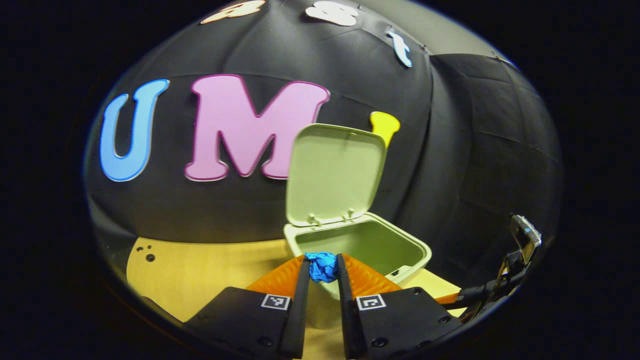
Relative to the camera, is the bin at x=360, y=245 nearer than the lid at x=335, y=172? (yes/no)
no
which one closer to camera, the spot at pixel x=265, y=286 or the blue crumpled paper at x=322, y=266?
The nearer one is the spot at pixel x=265, y=286.
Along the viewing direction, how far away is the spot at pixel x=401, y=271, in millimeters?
Close to 164 mm.
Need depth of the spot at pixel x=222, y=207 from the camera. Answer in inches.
15.6 in or so.
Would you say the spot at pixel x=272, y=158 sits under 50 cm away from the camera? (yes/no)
yes
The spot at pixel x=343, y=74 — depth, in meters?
The spot at pixel x=343, y=74 sits about 0.338 m away.
